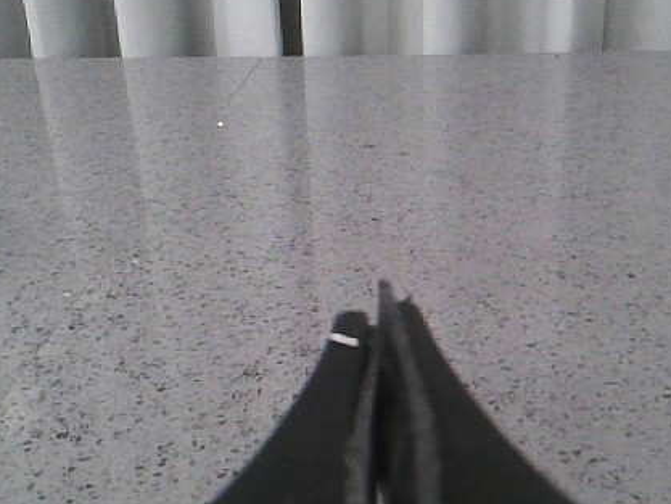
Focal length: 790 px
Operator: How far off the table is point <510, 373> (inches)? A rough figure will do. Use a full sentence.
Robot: Point <510, 373> is 0 in above the table.
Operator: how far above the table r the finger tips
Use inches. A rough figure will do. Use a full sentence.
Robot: The tool tip's height over the table is 4 in.
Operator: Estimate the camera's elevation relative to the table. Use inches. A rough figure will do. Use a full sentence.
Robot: The lens's height over the table is 7 in.
